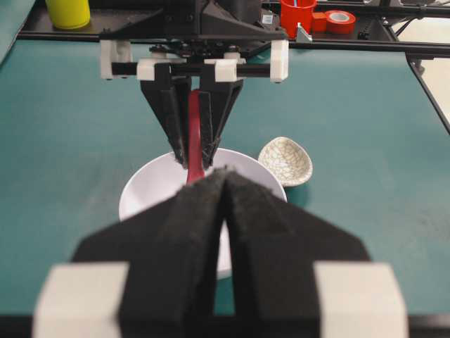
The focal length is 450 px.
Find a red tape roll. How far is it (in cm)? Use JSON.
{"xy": [341, 20], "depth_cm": 85.0}
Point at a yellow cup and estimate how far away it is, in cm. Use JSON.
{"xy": [68, 12], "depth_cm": 78.6}
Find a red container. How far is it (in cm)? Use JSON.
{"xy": [297, 15], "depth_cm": 80.5}
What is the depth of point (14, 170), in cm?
53.1
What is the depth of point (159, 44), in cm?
32.8
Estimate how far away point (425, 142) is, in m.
0.597
